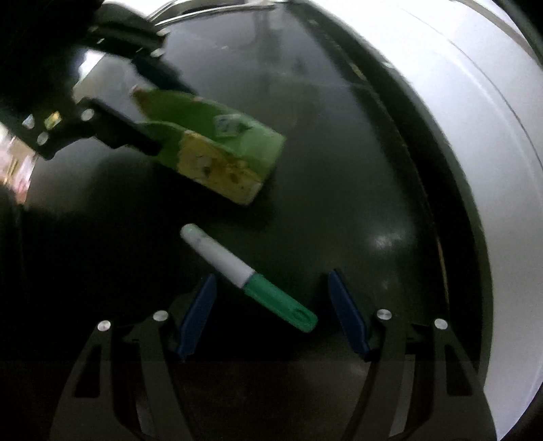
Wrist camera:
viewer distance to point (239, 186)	11.1 centimeters
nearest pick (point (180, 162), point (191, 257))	Point (180, 162)
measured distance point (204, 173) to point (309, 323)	10.4 centimeters
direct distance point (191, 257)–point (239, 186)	6.0 centimeters
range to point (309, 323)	10.7 centimeters
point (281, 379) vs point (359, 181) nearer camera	Point (281, 379)
